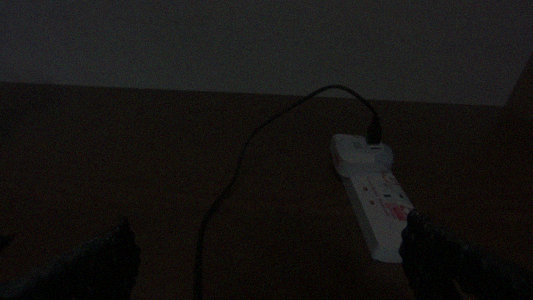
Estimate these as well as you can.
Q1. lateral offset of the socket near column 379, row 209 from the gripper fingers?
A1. 122 mm to the right

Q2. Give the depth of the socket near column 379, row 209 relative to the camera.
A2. approximately 287 mm

